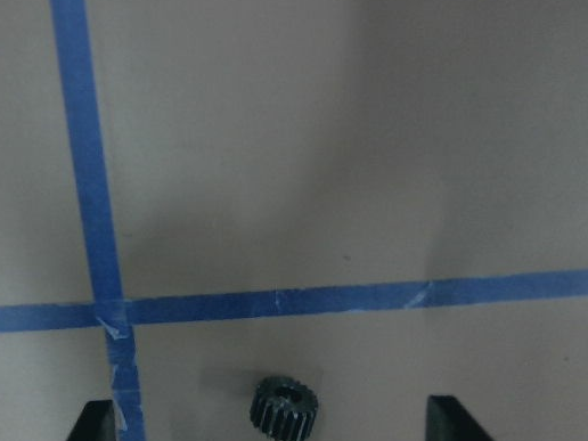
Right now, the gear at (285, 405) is 2.1 cm from the gripper tips.
